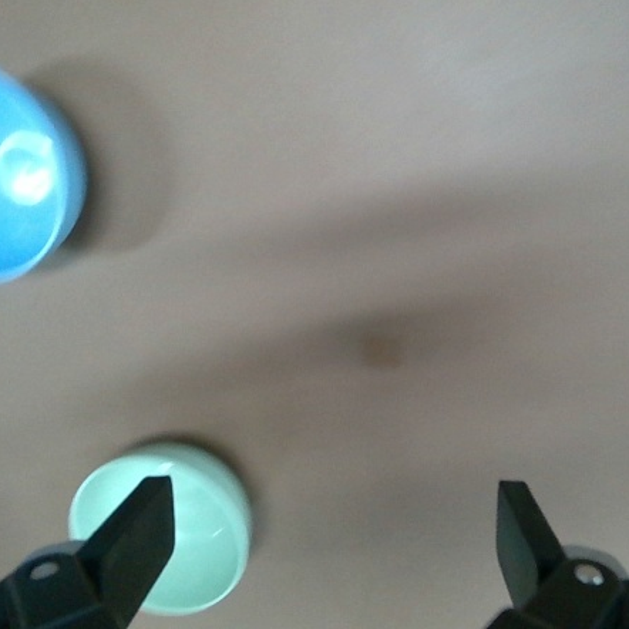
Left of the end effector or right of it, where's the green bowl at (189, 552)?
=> left
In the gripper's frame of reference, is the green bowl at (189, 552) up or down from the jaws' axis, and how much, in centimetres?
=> down 17.2 cm
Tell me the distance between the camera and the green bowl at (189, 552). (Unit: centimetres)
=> 42.2 cm
